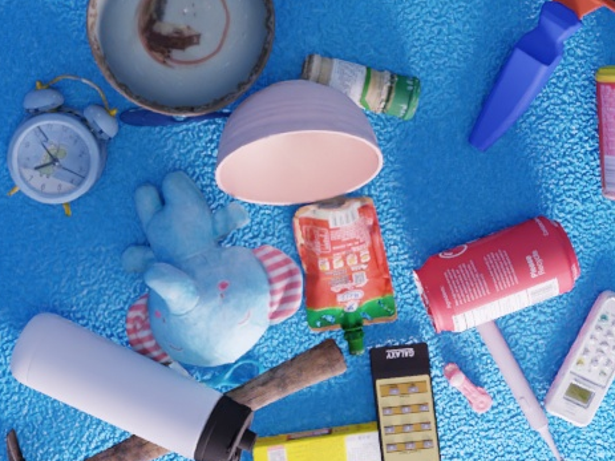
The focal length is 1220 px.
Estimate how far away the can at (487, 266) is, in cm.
113.9
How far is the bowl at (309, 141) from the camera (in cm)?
108.6
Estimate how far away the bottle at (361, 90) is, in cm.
112.2
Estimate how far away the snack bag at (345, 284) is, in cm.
115.0
